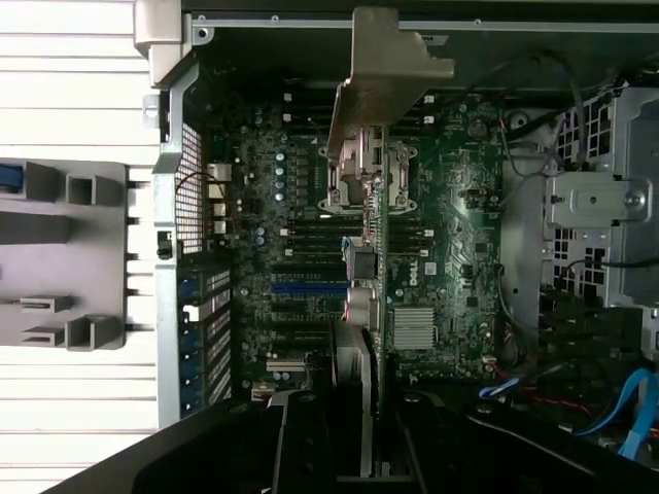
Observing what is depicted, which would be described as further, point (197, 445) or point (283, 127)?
point (283, 127)

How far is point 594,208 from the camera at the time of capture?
350 millimetres

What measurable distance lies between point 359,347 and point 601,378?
0.34 meters

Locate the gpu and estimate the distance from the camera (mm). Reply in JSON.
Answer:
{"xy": [384, 73], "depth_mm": 96}

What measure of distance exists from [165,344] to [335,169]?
0.778ft

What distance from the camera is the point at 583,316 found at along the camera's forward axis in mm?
361

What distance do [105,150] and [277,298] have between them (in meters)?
0.25

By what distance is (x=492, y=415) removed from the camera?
10.0 centimetres

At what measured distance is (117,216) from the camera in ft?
1.45

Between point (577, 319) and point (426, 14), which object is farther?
point (577, 319)

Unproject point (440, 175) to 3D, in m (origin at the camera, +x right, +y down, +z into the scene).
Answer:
(0.118, -0.081, 0.426)

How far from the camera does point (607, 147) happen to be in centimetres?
35.8

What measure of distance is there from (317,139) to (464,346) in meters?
0.27

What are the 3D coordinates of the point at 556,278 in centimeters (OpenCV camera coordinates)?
(24.6, 2.8, 43.4)

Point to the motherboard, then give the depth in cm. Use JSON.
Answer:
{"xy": [443, 206], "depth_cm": 42.8}

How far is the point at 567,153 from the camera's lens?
0.41 m

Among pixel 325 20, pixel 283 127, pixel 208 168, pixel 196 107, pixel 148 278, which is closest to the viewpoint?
pixel 325 20

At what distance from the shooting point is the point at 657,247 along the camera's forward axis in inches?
13.91

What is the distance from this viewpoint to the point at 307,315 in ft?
1.42
